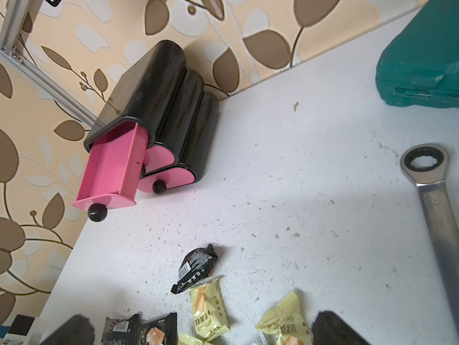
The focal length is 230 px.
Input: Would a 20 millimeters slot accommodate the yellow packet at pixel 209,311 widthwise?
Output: no
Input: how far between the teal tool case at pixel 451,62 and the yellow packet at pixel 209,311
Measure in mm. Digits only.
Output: 341
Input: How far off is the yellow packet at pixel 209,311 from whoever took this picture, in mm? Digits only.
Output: 292
